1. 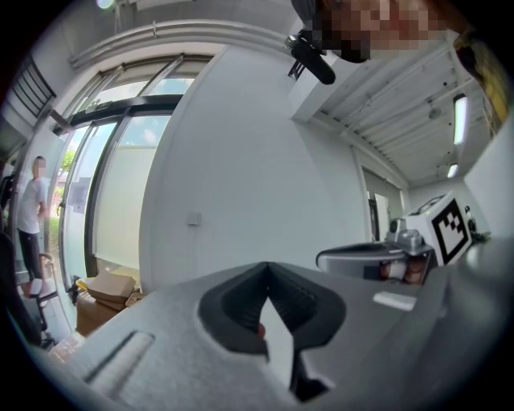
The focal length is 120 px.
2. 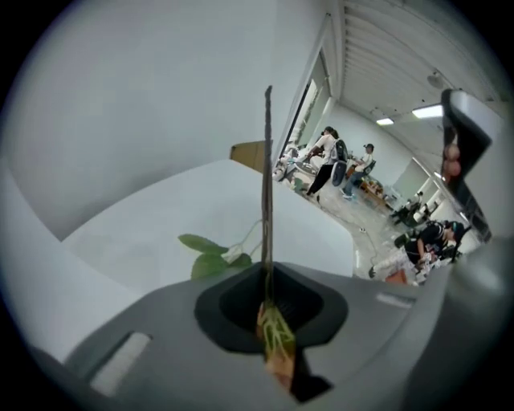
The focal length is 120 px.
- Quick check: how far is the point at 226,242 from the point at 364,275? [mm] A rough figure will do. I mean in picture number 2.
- approximately 2242 mm
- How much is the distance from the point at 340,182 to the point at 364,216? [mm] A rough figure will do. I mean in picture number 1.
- approximately 627 mm
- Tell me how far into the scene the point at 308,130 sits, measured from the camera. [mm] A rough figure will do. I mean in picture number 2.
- approximately 3291 mm
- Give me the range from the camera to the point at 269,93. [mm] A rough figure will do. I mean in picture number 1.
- approximately 1159 mm
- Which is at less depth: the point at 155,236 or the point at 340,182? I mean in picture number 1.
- the point at 155,236
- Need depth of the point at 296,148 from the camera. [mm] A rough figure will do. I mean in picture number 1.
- approximately 1097 mm
